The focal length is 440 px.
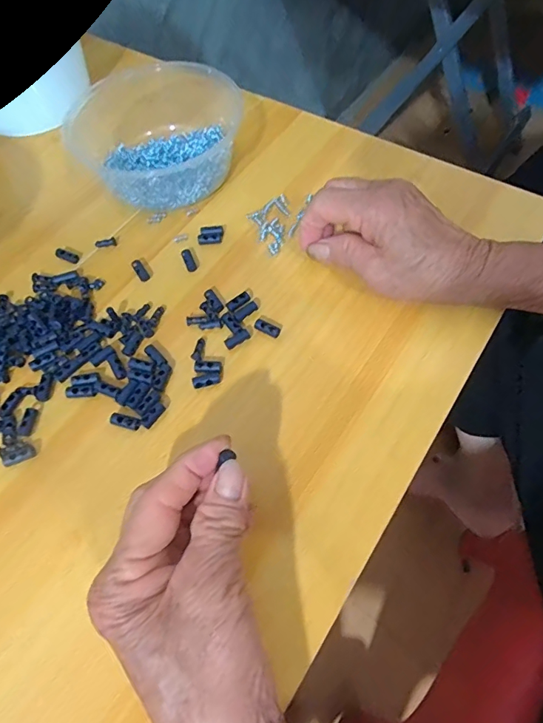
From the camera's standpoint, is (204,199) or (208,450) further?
(204,199)

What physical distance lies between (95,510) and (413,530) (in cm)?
56.1

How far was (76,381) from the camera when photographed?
0.298 metres

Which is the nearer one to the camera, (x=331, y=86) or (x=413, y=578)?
(x=413, y=578)

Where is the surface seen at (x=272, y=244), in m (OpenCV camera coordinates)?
(0.001, -0.093, 0.349)

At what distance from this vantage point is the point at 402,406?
0.279 m

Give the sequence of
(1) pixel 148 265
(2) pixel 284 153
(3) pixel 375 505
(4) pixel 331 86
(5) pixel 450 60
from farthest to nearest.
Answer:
(4) pixel 331 86
(5) pixel 450 60
(2) pixel 284 153
(1) pixel 148 265
(3) pixel 375 505

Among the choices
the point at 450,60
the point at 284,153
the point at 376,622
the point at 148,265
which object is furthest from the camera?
the point at 450,60

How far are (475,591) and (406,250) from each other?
0.609 m

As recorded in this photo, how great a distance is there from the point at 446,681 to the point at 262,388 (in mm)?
494

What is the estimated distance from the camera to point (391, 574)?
673 millimetres

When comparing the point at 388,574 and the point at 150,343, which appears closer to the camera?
the point at 150,343

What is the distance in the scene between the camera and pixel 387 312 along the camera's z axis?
1.029ft

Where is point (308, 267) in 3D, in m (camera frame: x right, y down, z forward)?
(0.028, -0.072, 0.338)

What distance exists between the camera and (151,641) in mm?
168

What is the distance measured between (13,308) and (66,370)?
0.248ft

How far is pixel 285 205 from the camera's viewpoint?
36.9 centimetres

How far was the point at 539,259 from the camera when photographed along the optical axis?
0.871 feet

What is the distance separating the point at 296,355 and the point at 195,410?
0.255 feet

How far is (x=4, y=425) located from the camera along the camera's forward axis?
0.286 metres

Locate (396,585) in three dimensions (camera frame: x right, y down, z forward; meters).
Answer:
(0.190, 0.342, 0.669)

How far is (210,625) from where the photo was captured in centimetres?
16.8

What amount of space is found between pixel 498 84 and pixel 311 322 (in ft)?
3.431
